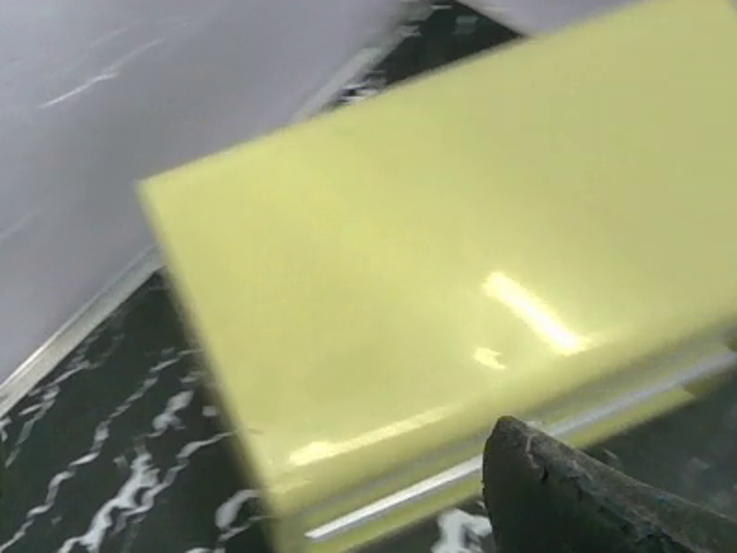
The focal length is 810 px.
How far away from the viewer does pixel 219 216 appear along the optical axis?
313mm

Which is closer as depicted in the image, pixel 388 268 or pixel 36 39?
pixel 388 268

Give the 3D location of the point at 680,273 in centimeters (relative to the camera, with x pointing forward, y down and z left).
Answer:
(33.5, 0.0, -12.1)

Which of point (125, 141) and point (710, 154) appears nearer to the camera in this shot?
point (710, 154)

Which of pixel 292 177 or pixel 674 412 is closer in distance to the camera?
pixel 292 177

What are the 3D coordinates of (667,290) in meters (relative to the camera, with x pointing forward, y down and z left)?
(0.332, 0.006, -0.115)

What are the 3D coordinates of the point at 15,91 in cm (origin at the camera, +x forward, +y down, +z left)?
(38.3, -9.2, 17.4)

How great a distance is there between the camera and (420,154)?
0.338 m

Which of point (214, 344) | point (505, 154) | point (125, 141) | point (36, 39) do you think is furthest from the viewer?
point (125, 141)

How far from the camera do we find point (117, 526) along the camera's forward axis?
1.444 ft

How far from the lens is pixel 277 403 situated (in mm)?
291

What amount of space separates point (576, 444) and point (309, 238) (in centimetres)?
24.2

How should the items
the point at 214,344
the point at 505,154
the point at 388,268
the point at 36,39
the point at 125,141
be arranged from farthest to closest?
the point at 125,141
the point at 36,39
the point at 505,154
the point at 388,268
the point at 214,344

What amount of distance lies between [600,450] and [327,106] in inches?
12.06

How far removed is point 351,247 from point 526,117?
9.6 centimetres

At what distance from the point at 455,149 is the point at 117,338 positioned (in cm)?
26.8

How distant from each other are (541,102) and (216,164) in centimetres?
13.9

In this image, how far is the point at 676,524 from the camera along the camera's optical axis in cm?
9.8

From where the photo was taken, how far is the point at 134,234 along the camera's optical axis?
1.770 ft

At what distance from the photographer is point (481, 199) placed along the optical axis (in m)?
0.334

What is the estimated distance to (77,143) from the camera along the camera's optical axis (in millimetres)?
446

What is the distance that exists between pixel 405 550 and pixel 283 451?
193 mm

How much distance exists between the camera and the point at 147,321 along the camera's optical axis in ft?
1.664
